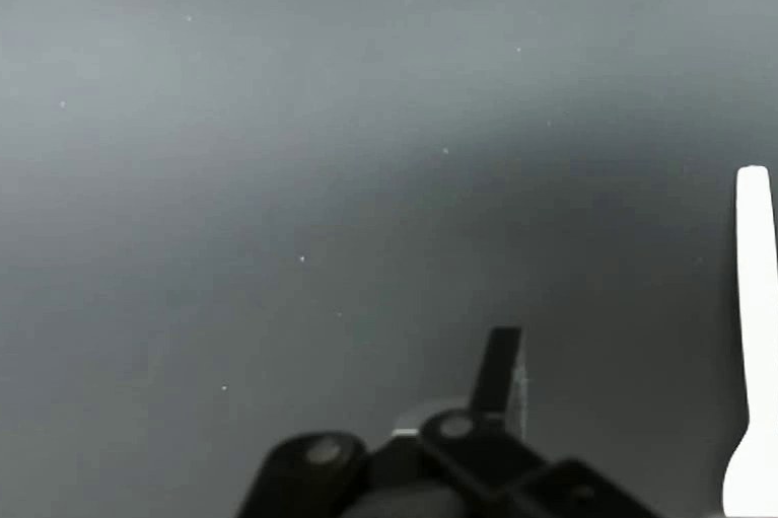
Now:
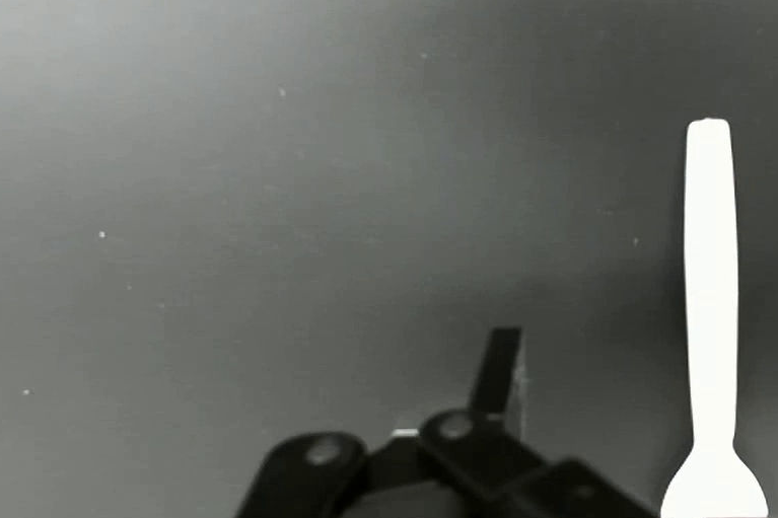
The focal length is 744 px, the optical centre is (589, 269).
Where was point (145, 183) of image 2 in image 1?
[336, 221]
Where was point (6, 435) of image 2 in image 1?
[199, 429]
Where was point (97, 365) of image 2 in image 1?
[280, 368]
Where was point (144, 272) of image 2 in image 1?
[327, 290]
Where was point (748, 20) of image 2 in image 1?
[777, 95]
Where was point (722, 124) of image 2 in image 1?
[763, 170]
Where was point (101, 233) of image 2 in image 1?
[299, 260]
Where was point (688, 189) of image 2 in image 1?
[738, 218]
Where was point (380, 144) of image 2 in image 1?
[511, 189]
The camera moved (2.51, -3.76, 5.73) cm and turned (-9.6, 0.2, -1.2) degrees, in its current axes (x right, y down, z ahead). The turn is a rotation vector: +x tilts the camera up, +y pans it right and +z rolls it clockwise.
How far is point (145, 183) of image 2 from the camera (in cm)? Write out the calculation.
In image 1: (336, 221)
Lens distortion: small
Without the rotation = (336, 221) rotated by (9.6, -0.2, 1.2) degrees = (329, 88)
Disparity in x = 329 - 145 = 184 px
Pixels from centre = 329 - 589 = -260 px
Depth = (focal length * move right - pixels from centre * move ahead) / disparity = (744 * 2.51 - (-260) * 5.73) / 184 = (1867.44 - (-1489.8)) / 184 = 3357.24 / 184 = 18.2 cm
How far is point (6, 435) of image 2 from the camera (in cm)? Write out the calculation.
In image 1: (199, 429)
Lens distortion: small
Without the rotation = (199, 429) rotated by (9.6, -0.2, 1.2) degrees = (202, 294)
Disparity in x = 202 - 6 = 196 px
Pixels from centre = 202 - 589 = -387 px
Depth = (focal length * move right - pixels from centre * move ahead) / disparity = (744 * 2.51 - (-387) * 5.73) / 196 = (1867.44 - (-2217.51)) / 196 = 4084.95 / 196 = 20.8 cm
